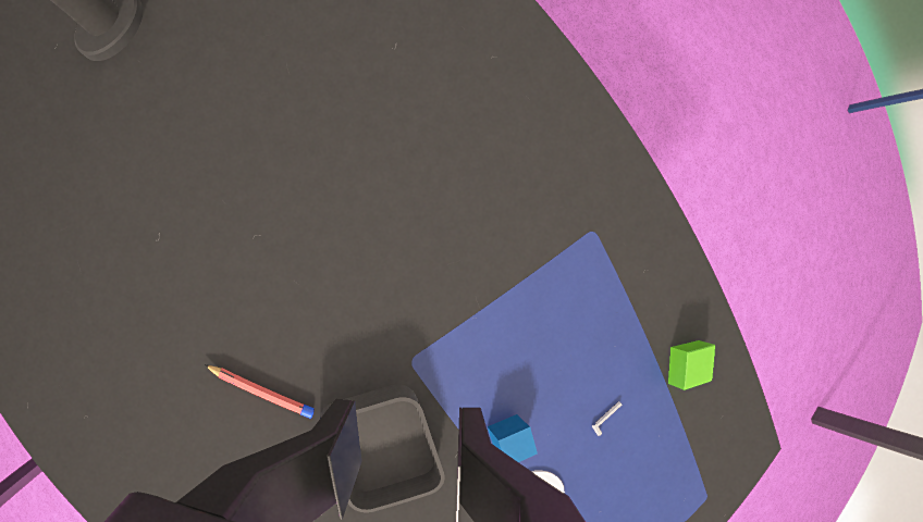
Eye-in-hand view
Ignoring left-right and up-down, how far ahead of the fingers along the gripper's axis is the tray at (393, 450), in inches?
~9.5 in
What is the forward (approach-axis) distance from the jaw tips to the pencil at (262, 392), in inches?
~8.4 in
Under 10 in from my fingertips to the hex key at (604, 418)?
no
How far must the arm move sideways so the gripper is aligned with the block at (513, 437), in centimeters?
6.5 cm to the right
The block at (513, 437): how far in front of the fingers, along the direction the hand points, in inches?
~9.6 in
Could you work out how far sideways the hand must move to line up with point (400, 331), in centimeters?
4.8 cm to the left
